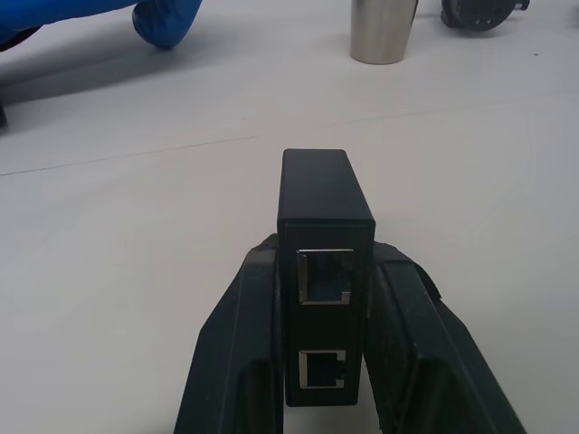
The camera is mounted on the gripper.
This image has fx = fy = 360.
Could you tell me the width of the small black box at (327,225)? In cm, please. No need to be exact. Answer: 2 cm
What's the range from the camera to the small black box at (327,225)? In cm, please. No need to be exact. Answer: 7 cm
What is the longest measurement of the small black box at (327,225)? In cm, please. No need to be exact. Answer: 7 cm
